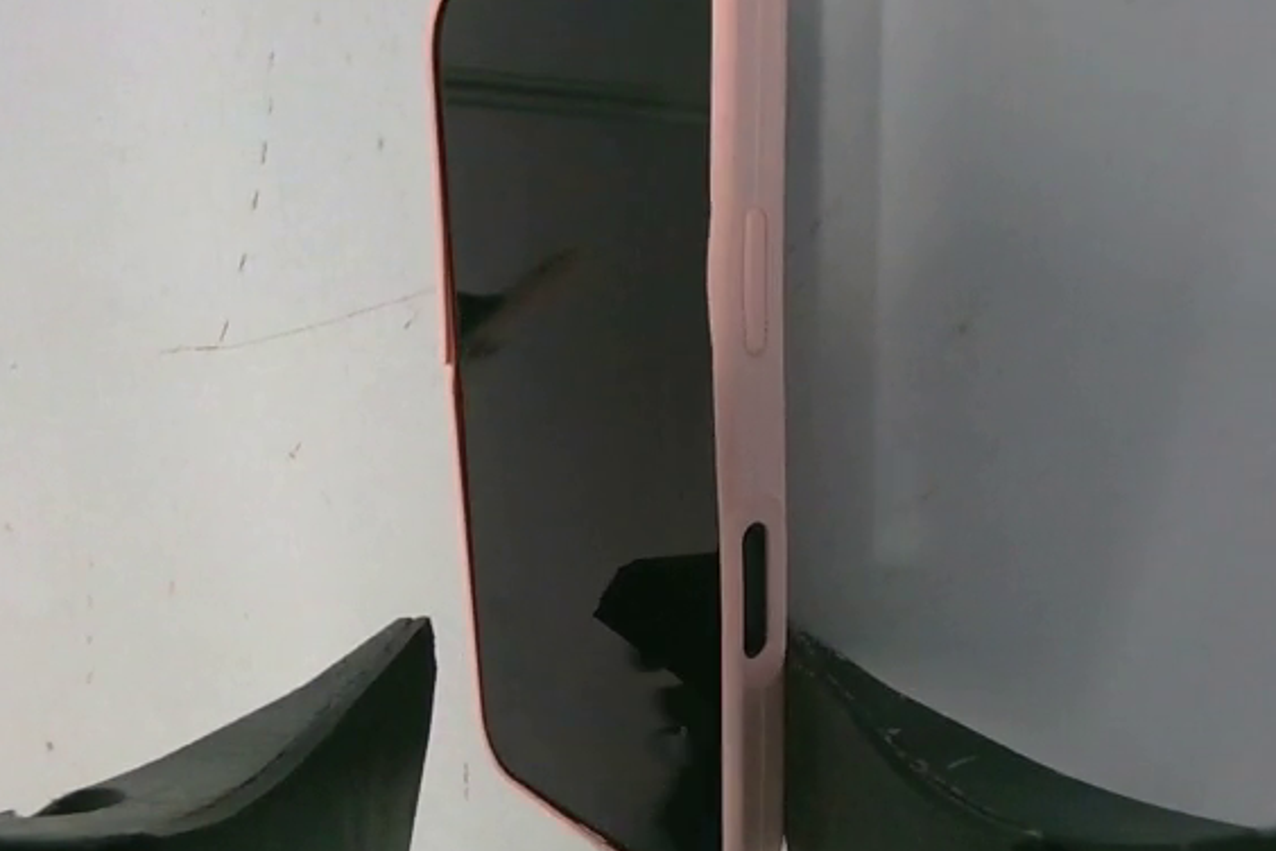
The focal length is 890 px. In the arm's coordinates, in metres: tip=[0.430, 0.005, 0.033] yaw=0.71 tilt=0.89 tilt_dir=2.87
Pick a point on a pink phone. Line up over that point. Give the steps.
Pink phone: pixel (609, 118)
Going straight down, the gripper lands at: (595, 634)
Gap right in the picture ≈ 0.007 m
Gap up in the picture ≈ 0.080 m
Picture right, in the arm's axes = (cos(yaw), sin(yaw)) = (cos(0.71), sin(0.71)) = (0.758, 0.652)
Picture up, in the arm's axes = (-sin(yaw), cos(yaw)) = (-0.652, 0.758)
Move = gap right × picture right + gap up × picture up = 0.007 × (0.758, 0.652) + 0.080 × (-0.652, 0.758) = (-0.047, 0.065) m
Target = tip + move = (0.430, 0.005) + (-0.047, 0.065) = (0.383, 0.070) m
Distance to move = √((-0.047)² + 0.065²) = 0.080 m
Already lined up (within 0.02 m)? 0.080 ≥ 0.02, so no
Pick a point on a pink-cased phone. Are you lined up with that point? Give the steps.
Pink-cased phone: pixel (756, 408)
Going straight down, the gripper lands at: (595, 634)
Gap right in the picture ≈ 0.032 m
Gap up in the picture ≈ 0.039 m
Picture right, in the arm's axes = (cos(yaw), sin(yaw)) = (cos(0.71), sin(0.71)) = (0.758, 0.652)
Picture up, in the arm's axes = (-sin(yaw), cos(yaw)) = (-0.652, 0.758)
Move = gap right × picture right + gap up × picture up = 0.032 × (0.758, 0.652) + 0.039 × (-0.652, 0.758) = (-0.001, 0.050) m
Target = tip + move = (0.430, 0.005) + (-0.001, 0.050) = (0.429, 0.055) m
Distance to move = √((-0.001)² + 0.050²) = 0.050 m
Lined up (within 0.02 m)? 0.050 ≥ 0.02, so no
